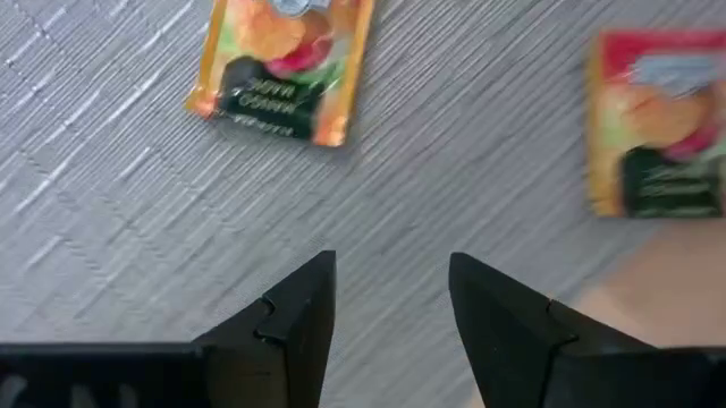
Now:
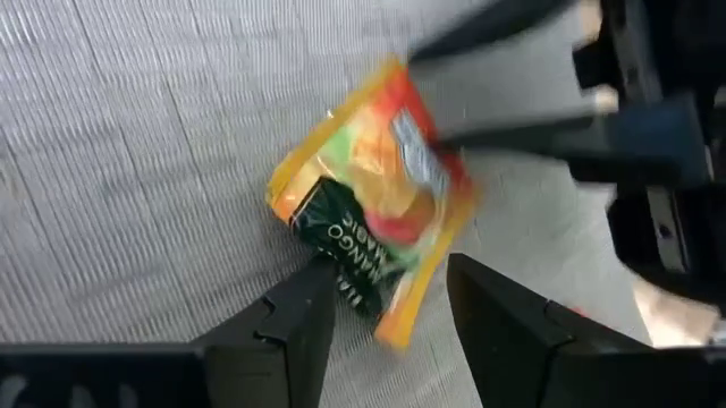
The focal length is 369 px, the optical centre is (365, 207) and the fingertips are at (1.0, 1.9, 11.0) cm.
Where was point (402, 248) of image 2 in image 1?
[309, 71]
